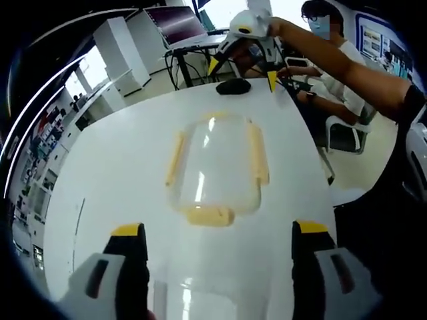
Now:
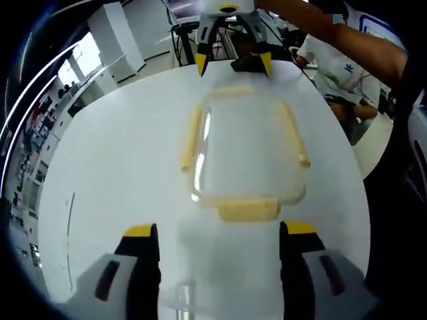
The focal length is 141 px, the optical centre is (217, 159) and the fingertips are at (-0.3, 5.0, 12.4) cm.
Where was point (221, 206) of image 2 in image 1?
[188, 212]
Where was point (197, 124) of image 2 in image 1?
[180, 146]
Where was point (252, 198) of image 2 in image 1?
[212, 207]
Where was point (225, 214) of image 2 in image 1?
[191, 219]
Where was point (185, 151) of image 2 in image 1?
[169, 169]
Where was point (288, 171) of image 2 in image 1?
[245, 186]
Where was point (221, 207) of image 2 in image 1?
[188, 213]
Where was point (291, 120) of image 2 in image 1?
[257, 141]
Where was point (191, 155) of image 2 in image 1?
[172, 173]
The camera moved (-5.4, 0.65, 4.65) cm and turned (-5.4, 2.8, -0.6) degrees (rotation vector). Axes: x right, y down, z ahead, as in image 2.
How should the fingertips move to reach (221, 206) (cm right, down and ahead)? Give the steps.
Same point in image 1: (188, 212)
Lens distortion: small
With the camera's turn undone = (188, 212) rotated by (5.4, -2.8, 0.6) degrees = (181, 197)
Disparity in x = 181 - 221 = -40 px
Pixels from centre = 181 - 217 = -36 px
Depth = (focal length · move right - pixels from centre · move ahead) / disparity = (141 · (-5.4) - (-36) · 4.65) / (-40) = (-761.4 - (-167.4)) / (-40) = -594 / (-40) = 14.8 cm
Right of the camera ≈ 0.4 cm
Down from the camera ≈ 5.2 cm
From the fingertips = (right, down, depth) - fingertips = (0.4, 5.2, 14.8) - (-0.3, 5.0, 12.4) = (0.7, 0.2, 2.4) cm
Is that point where the fingertips would close? no
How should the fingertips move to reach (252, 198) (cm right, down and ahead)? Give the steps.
Same point in image 1: (212, 207)
Lens distortion: small
With the camera's turn undone = (212, 207) rotated by (5.4, -2.8, 0.6) degrees = (205, 193)
Disparity in x = 205 - 252 = -47 px
Pixels from centre = 205 - 217 = -12 px
Depth = (focal length · move right - pixels from centre · move ahead) / disparity = (141 · (-5.4) - (-12) · 4.65) / (-47) = (-761.4 - (-55.8)) / (-47) = -705.6 / (-47) = 15.0 cm
Right of the camera ≈ 4.0 cm
Down from the camera ≈ 4.4 cm
From the fingertips = (right, down, depth) - fingertips = (4.0, 4.4, 15.0) - (-0.3, 5.0, 12.4) = (4.3, -0.6, 2.6) cm
Is that point where the fingertips would close? no
